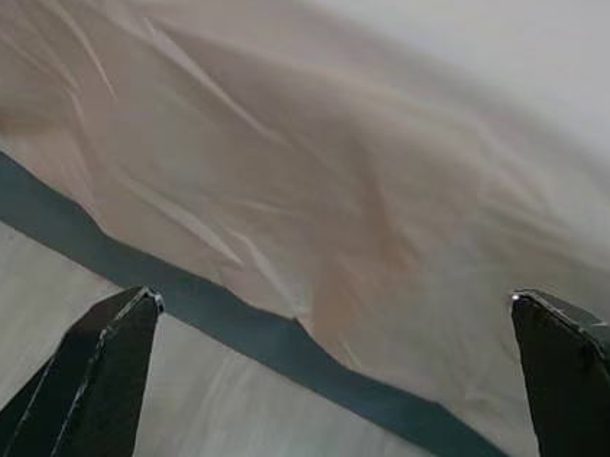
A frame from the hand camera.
pixel (169,145) behind pixel (411,220) (depth)	0.05 meters
pixel (81,418) / pixel (227,268) distance	0.33 meters
pixel (227,268) depth	0.40 meters
lens-to-pixel (36,62) distance	0.34 meters
